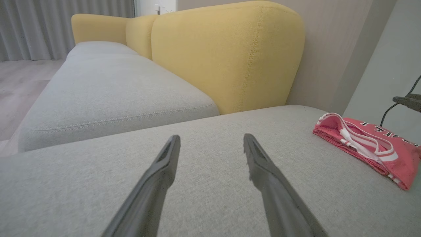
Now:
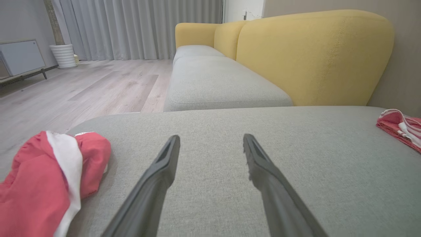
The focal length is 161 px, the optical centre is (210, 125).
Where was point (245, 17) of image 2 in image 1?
[159, 12]
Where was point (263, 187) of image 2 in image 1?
on the gripper
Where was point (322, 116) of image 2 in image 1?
[256, 130]
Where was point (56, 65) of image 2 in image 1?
out of view
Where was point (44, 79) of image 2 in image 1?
out of view
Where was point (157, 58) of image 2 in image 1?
[51, 58]
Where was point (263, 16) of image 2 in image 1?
[176, 10]
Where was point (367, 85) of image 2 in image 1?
[286, 83]
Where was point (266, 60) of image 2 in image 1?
[184, 58]
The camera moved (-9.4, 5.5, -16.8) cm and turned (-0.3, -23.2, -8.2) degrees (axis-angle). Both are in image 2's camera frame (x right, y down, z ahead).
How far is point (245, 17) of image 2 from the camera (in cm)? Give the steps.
Same point in image 1: (159, 12)
Lens distortion: small
Corrected for the turn = (159, 12) rotated by (0.3, 23.2, 8.2) degrees = (242, 12)
Shift in y = 12 − 17 = -5 px, too small to triangulate
Depth ≈ 207.6 cm
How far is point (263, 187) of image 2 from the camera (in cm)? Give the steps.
Same point in image 1: it moves with the camera, so can't triangulate
Depth ≈ 7.7 cm
